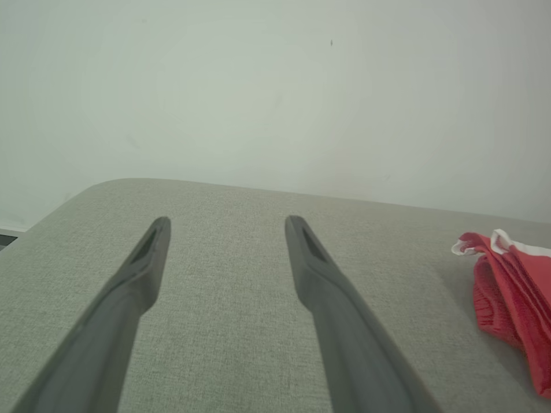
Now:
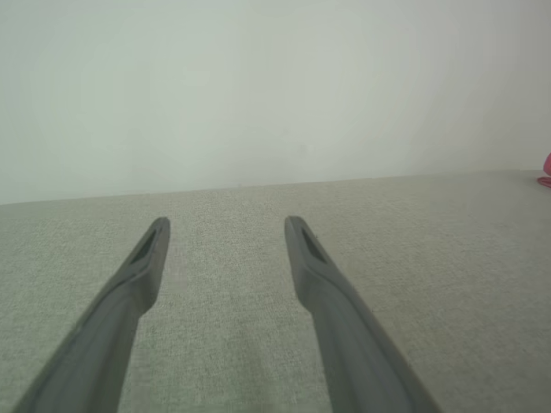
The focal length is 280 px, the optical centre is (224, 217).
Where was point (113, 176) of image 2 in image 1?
[233, 173]
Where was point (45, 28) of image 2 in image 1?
[217, 64]
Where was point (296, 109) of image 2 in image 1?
[391, 144]
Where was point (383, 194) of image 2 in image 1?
[454, 222]
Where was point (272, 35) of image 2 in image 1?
[382, 84]
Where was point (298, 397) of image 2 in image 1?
[372, 306]
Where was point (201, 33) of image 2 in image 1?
[326, 78]
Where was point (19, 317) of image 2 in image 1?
[212, 240]
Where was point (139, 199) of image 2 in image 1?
[264, 192]
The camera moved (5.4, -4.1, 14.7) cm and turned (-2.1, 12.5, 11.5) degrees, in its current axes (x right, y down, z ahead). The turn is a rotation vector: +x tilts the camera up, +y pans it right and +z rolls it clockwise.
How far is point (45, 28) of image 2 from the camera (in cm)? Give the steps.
Same point in image 1: (217, 64)
Lens distortion: too large to triangulate
Depth ≈ 37.9 cm
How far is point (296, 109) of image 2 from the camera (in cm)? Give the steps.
Same point in image 1: (391, 144)
Lens distortion: small
Without the rotation = (391, 144) rotated by (2.1, -12.5, -11.5) degrees = (302, 117)
Shift in y = 117 - 109 = 8 px, too small to triangulate
Depth ≈ 49.4 cm
